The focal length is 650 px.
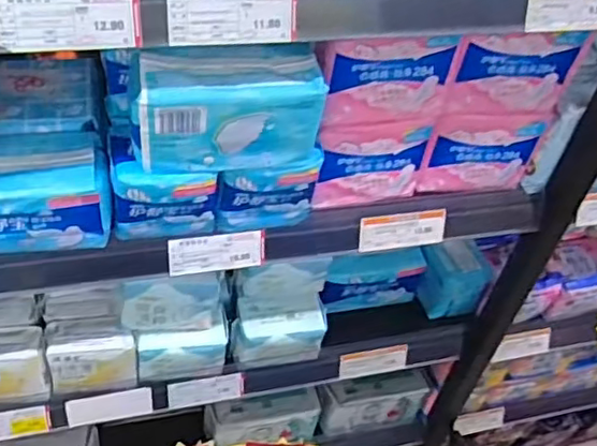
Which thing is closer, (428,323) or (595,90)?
(595,90)

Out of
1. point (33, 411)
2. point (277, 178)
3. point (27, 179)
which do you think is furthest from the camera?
point (33, 411)

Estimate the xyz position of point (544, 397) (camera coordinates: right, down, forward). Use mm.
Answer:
(439, 311, 1194)

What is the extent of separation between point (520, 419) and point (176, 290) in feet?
2.687

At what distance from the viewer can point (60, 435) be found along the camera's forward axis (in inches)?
34.78

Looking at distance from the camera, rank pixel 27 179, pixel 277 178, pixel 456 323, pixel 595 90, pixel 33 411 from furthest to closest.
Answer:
1. pixel 456 323
2. pixel 33 411
3. pixel 595 90
4. pixel 277 178
5. pixel 27 179

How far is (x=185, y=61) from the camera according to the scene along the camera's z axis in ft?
1.721

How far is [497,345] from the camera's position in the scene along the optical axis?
0.936 m

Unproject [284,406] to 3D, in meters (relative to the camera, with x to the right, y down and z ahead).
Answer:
(-0.023, 0.277, 0.985)

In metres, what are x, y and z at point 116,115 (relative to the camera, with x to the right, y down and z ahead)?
(-0.170, -0.101, 0.593)

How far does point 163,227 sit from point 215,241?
0.055 meters

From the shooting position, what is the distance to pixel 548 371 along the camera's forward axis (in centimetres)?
110.5

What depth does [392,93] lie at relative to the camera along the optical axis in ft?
2.025

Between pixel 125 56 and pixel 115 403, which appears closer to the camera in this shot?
pixel 125 56

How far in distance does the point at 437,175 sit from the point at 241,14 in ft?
1.093

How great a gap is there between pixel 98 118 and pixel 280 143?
7.33 inches

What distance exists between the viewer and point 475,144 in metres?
0.695

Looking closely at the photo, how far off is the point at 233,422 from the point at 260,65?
61.3 centimetres

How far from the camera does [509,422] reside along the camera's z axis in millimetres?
1225

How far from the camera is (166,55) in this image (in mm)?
523

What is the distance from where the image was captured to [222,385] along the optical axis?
2.683ft

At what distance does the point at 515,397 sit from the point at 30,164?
2.997 feet

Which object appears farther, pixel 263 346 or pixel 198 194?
pixel 263 346
